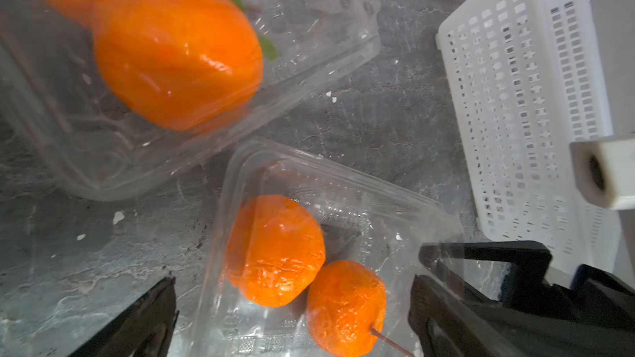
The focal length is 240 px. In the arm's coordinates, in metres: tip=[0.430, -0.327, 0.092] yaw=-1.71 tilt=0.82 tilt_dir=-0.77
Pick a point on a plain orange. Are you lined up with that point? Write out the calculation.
Plain orange: at (275, 251)
Where the gripper would land, going straight down: (258, 272)
Gap right in the image ≈ 0.010 m
Gap up in the image ≈ 0.009 m
Image right, in the arm's axes = (cos(yaw), sin(yaw)) = (cos(-1.71), sin(-1.71)) = (-0.139, -0.990)
Image up, in the arm's axes = (-sin(yaw), cos(yaw)) = (0.990, -0.139)
Move = gap right × image right + gap up × image up = 0.010 × (-0.139, -0.990) + 0.009 × (0.990, -0.139) = (0.008, -0.011) m
Goal = tip + move = (0.430, -0.327) + (0.008, -0.011) = (0.438, -0.338) m
Length of the move = √(0.008² + (-0.011)²) = 0.014 m
Lined up (within 0.02 m)? 0.014 < 0.02, so yes
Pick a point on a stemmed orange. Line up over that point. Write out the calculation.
Stemmed orange: at (346, 309)
Where the gripper would land, going straight down: (258, 272)
Gap right in the image ≈ 0.057 m
Gap up in the image ≈ -0.027 m
Image right, in the arm's axes = (cos(yaw), sin(yaw)) = (cos(-1.71), sin(-1.71)) = (-0.139, -0.990)
Image up, in the arm's axes = (-sin(yaw), cos(yaw)) = (0.990, -0.139)
Move = gap right × image right + gap up × image up = 0.057 × (-0.139, -0.990) + (-0.027) × (0.990, -0.139) = (-0.035, -0.053) m
Goal = tip + move = (0.430, -0.327) + (-0.035, -0.053) = (0.395, -0.380) m
Length of the move = √((-0.035)² + (-0.053)²) = 0.064 m
Lined up before moving (within 0.02 m)? 0.064 ≥ 0.02, so no
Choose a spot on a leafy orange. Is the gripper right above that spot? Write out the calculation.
Leafy orange: at (175, 49)
Where the gripper would land, going straight down: (258, 272)
Gap right in the image ≈ -0.048 m
Gap up in the image ≈ 0.084 m
Image right, in the arm's axes = (cos(yaw), sin(yaw)) = (cos(-1.71), sin(-1.71)) = (-0.139, -0.990)
Image up, in the arm's axes = (-sin(yaw), cos(yaw)) = (0.990, -0.139)
Move = gap right × image right + gap up × image up = -0.048 × (-0.139, -0.990) + 0.084 × (0.990, -0.139) = (0.090, 0.036) m
Goal = tip + move = (0.430, -0.327) + (0.090, 0.036) = (0.520, -0.291) m
Length of the move = √(0.090² + 0.036²) = 0.097 m
Lined up (within 0.02 m)? 0.097 ≥ 0.02, so no
